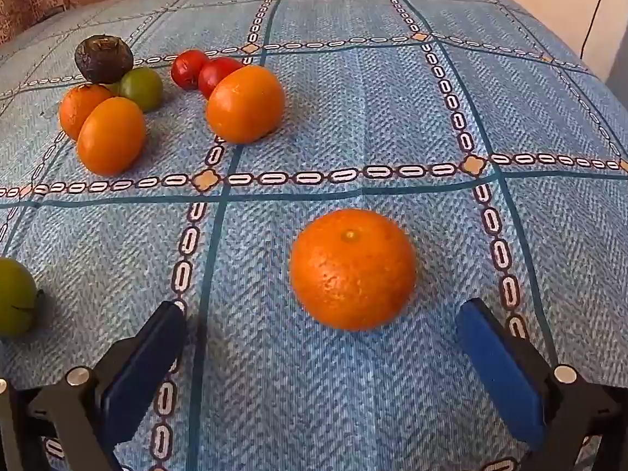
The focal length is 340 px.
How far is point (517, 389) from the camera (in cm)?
6.4
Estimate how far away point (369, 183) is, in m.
0.145
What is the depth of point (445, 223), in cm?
13.2
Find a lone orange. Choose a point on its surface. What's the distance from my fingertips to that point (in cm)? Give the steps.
Where the fingertips would meet: pixel (322, 301), depth: about 12.9 cm
Lone orange: pixel (352, 268), depth: about 9.0 cm
Forward = object depth - fingertip depth = 9.0 - 12.9 = -3.9 cm
Right of the fingertips: about 0.8 cm
Down from the fingertips: about -2.0 cm
Distance = sqrt(forward^2 + right^2 + down^2) = sqrt((-3.9)^2 + 0.8^2 + (-2.0)^2) = 4.5 cm
